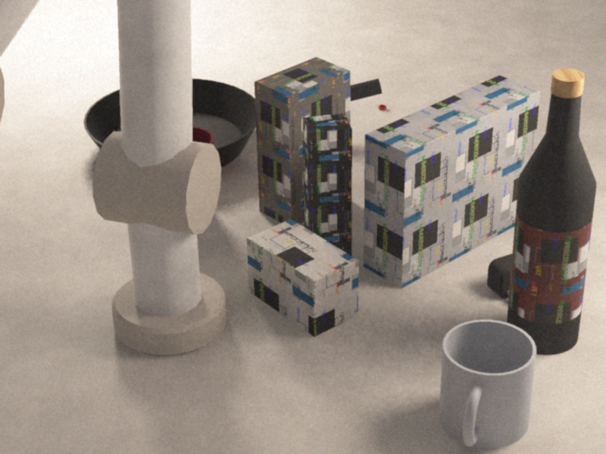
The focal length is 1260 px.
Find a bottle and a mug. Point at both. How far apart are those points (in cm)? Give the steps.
Bottle: at (554, 226), depth ≈ 122.6 cm
Mug: at (482, 396), depth ≈ 115.3 cm
Difference across the image ≈ 17.5 cm
Depth difference = 122.6 - 115.3 = 7.3 cm
Straight-line distance = sqrt(difference across the image^2 + depth difference^2) = sqrt(17.5^2 + 7.3^2) = 19.0 cm
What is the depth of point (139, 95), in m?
1.201
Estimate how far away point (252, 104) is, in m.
1.737
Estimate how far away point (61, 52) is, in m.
2.002
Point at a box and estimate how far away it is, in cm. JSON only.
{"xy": [446, 178], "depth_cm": 139.2}
